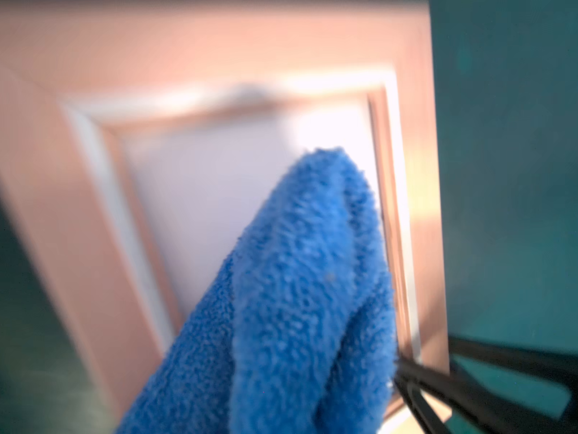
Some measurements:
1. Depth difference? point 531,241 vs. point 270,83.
Point 531,241 sits 3.7 inches further back.
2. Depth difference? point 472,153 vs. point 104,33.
Point 472,153 sits 3.1 inches further back.
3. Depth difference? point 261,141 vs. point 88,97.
Point 261,141 sits 1.1 inches further back.
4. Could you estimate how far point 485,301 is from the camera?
It's roughly 6.7 inches from the lens.
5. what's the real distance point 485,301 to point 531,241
Best guess: 2.3 inches.
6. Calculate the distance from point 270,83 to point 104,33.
Just about 1.8 inches.
